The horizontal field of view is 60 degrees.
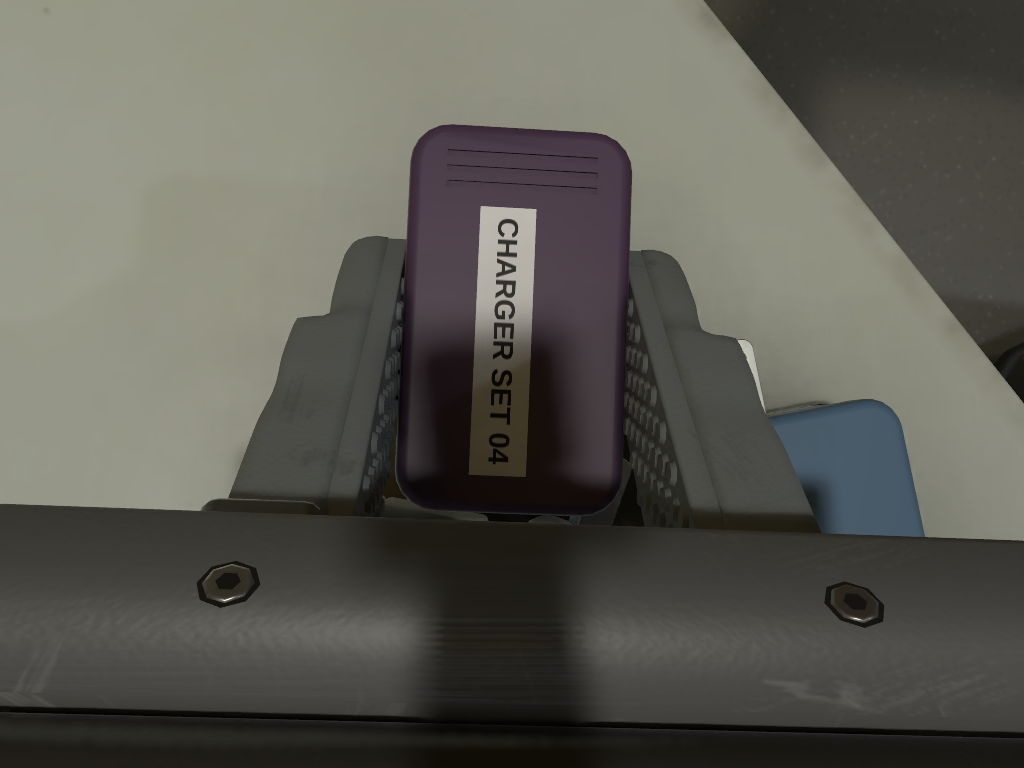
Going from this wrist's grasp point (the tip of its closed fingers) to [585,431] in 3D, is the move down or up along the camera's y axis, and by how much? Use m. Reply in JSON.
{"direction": "down", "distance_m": 0.024}

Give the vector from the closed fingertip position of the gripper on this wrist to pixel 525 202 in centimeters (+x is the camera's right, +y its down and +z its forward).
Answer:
(0.2, -1.3, -1.9)

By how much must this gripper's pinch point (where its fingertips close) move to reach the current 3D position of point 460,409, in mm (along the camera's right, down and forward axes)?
(-8, 21, -22)

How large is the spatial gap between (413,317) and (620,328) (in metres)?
0.033

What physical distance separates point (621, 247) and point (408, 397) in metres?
0.042

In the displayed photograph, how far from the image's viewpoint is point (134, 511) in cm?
7.7

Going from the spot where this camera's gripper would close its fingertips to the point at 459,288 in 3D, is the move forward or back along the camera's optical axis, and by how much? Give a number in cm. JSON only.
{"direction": "back", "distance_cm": 2.0}

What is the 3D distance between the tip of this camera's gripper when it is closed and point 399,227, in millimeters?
48

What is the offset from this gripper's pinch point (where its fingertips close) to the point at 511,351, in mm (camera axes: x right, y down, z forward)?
(0, 11, -21)

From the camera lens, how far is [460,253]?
5.63 inches

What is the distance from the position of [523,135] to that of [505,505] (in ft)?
0.196

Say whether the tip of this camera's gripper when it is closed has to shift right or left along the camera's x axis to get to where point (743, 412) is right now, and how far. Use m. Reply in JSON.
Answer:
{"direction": "right", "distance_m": 0.030}

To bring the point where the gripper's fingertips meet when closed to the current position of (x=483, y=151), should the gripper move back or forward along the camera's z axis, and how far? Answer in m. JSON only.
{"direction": "back", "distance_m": 0.019}

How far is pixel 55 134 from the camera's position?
197mm

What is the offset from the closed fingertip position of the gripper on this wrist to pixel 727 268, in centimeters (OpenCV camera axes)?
(4.9, -0.9, 3.9)

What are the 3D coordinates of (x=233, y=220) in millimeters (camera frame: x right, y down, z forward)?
(-62, -36, 197)

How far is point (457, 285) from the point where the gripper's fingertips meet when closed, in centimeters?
2.2

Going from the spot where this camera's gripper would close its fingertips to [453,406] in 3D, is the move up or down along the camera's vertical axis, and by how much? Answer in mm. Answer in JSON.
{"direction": "down", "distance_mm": 20}

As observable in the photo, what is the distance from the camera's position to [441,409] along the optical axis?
141 mm

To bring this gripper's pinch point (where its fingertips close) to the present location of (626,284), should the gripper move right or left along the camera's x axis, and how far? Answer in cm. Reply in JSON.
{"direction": "right", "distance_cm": 1.9}
